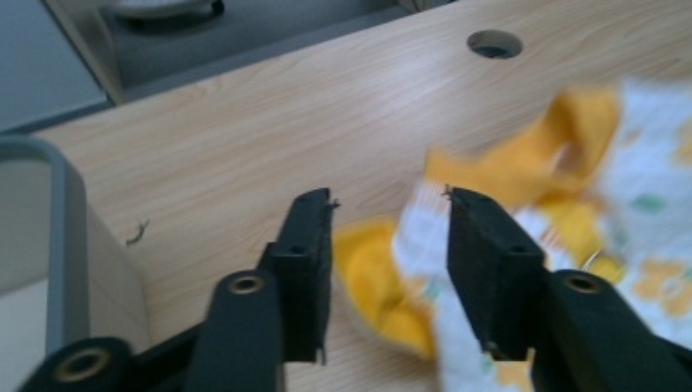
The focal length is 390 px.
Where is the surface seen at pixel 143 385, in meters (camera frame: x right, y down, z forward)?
(-0.031, 0.030, 0.061)

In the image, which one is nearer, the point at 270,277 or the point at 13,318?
the point at 270,277

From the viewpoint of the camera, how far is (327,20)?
57.08 inches

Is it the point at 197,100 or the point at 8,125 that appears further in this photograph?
the point at 8,125

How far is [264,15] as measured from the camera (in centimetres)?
150.0

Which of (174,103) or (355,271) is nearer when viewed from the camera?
(355,271)

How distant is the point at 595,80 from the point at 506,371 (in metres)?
0.259

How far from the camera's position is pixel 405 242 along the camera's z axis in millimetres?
203

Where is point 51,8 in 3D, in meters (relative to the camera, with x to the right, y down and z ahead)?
(-0.711, -0.454, 0.952)

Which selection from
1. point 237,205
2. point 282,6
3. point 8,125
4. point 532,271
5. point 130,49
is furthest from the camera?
point 282,6

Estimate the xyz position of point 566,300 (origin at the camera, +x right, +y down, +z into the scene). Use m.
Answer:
(0.035, 0.017, 0.062)

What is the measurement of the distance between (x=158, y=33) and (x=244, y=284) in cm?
167.3

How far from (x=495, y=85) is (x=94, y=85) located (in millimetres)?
1159

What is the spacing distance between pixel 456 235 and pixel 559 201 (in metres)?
0.147

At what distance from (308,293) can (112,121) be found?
1.018 ft

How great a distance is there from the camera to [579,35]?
0.352 meters

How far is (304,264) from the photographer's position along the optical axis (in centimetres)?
7.3

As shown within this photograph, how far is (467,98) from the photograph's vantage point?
305 mm

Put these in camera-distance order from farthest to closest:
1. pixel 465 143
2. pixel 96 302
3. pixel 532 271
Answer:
pixel 465 143
pixel 96 302
pixel 532 271

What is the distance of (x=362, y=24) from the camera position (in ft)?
4.653

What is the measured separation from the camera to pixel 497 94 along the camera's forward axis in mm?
306

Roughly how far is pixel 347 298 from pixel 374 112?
15.2cm

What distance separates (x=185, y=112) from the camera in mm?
316
